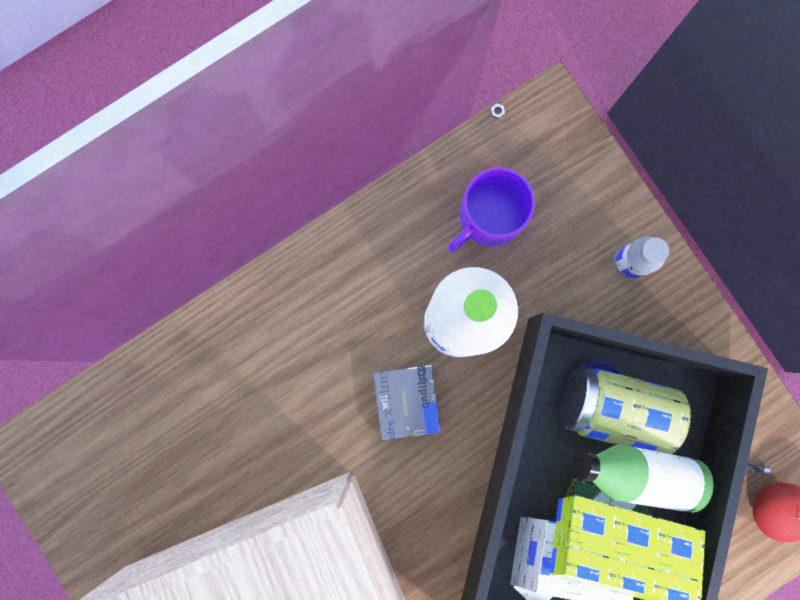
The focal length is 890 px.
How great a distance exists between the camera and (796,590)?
201.2 cm

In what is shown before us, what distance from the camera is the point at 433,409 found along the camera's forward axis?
1.095m

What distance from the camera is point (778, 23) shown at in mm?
1293

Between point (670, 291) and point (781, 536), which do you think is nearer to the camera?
point (781, 536)

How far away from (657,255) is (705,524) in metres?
0.320

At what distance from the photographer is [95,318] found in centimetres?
149.8

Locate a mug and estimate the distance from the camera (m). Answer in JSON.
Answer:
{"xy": [494, 208], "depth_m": 1.139}

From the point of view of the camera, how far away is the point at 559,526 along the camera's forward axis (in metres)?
0.979

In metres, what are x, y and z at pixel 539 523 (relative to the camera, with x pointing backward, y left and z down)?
(-1.002, -0.156, 0.250)

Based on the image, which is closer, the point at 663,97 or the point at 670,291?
the point at 670,291

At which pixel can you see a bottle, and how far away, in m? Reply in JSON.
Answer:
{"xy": [641, 257], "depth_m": 1.036}

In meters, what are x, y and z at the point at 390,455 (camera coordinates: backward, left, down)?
(-1.120, 0.012, 0.195)

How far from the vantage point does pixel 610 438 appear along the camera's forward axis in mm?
1027

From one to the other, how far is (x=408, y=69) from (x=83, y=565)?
795 millimetres

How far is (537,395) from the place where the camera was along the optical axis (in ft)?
3.682

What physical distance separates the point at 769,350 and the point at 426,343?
4.041 ft

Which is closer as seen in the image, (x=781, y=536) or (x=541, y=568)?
(x=541, y=568)

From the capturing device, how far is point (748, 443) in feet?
3.286

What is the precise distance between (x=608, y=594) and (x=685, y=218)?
123.7 cm
